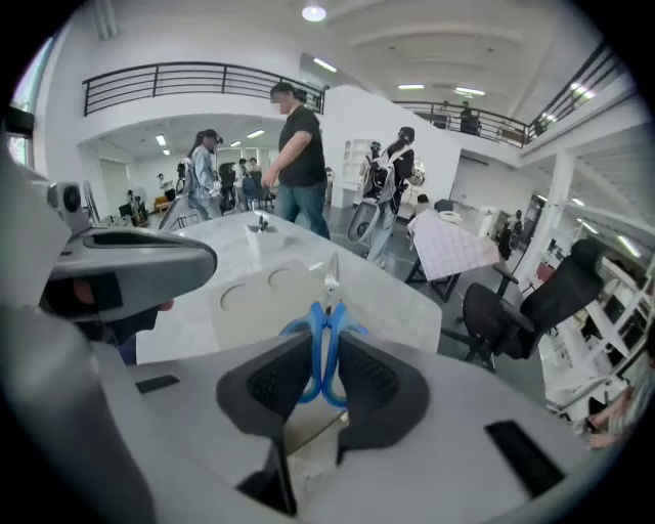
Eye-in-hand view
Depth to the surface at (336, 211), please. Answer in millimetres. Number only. 3883
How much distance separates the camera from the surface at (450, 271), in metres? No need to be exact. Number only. 1.07
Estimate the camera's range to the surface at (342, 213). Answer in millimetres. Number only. 3779
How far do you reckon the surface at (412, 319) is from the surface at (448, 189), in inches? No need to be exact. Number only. 147
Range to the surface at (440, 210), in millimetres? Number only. 2683
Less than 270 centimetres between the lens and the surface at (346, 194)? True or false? false
